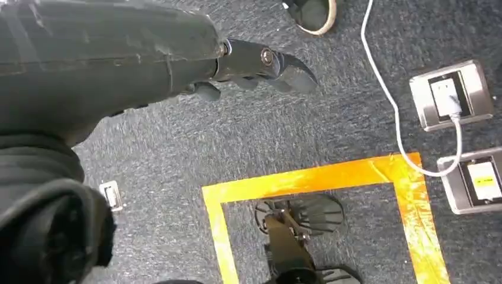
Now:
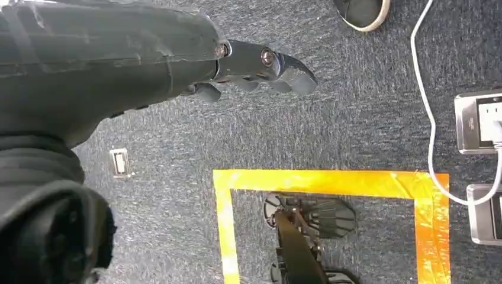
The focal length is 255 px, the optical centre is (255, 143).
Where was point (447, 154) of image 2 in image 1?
[413, 133]
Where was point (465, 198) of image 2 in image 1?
[437, 171]
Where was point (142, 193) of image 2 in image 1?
[136, 223]
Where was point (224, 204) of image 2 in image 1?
[217, 220]
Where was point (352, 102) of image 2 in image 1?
[321, 100]
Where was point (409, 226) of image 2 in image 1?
[394, 209]
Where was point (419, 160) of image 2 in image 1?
[390, 144]
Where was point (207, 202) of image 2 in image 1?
[200, 221]
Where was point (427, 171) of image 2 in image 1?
[399, 152]
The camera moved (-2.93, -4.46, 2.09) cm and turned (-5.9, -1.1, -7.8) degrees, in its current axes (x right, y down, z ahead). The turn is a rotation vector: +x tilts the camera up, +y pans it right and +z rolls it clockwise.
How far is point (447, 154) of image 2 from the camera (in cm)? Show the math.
Match in image 1: (413, 133)
Lens distortion: small
Without the rotation = (413, 133) rotated by (5.9, 1.1, 7.8) degrees = (422, 129)
Shift in x = 422 - 447 = -25 px
Pixels from centre = 422 - 255 = 167 px
Depth = (focal length * move right - pixels from centre * move ahead) / shift = (255 * (-2.93) - 167 * 2.09) / (-25) = (-747.15 - 349.03) / (-25) = -1096.18 / (-25) = 43.8 cm
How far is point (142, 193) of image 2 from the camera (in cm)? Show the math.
Match in image 1: (136, 223)
Lens distortion: small
Without the rotation = (136, 223) rotated by (5.9, 1.1, 7.8) degrees = (137, 179)
Shift in y = 179 - 193 = -14 px
Pixels from centre = 179 - 143 = 36 px
Depth = (focal length * move down - pixels from centre * move ahead) / shift = (255 * (-4.46) - 36 * 2.09) / (-14) = (-1137.3 - 75.24) / (-14) = -1212.54 / (-14) = 86.6 cm
